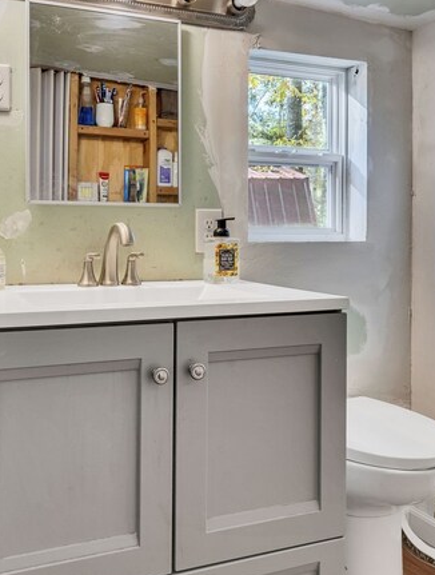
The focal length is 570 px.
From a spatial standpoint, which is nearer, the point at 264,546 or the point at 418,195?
the point at 264,546

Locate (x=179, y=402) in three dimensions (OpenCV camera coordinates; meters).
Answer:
(-0.08, 0.23, 1.13)

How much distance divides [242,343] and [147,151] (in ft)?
2.42

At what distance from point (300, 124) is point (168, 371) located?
1.26 meters

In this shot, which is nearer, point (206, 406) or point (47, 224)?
point (206, 406)

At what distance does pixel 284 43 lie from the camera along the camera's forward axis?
192cm

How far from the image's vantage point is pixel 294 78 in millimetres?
2042

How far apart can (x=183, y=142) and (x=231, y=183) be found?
0.66 feet

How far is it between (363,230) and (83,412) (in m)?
1.40

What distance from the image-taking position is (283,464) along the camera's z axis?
49.8 inches

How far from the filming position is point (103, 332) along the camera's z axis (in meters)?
1.05

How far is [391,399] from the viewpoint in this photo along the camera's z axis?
221cm

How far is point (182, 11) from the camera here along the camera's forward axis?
1.71 m

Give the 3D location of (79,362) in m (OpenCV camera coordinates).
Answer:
(-0.26, 0.14, 1.03)

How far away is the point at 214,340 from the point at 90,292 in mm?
464

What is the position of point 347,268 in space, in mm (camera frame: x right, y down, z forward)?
(449, -63, 2100)

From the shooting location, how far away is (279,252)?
1950 millimetres

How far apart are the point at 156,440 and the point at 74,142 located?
881 mm

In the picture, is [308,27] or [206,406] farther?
[308,27]

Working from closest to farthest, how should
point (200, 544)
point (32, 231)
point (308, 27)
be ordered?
point (200, 544), point (32, 231), point (308, 27)

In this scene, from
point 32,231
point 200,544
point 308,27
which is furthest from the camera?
point 308,27

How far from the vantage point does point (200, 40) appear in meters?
1.76

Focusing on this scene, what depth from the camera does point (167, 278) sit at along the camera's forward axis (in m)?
1.74
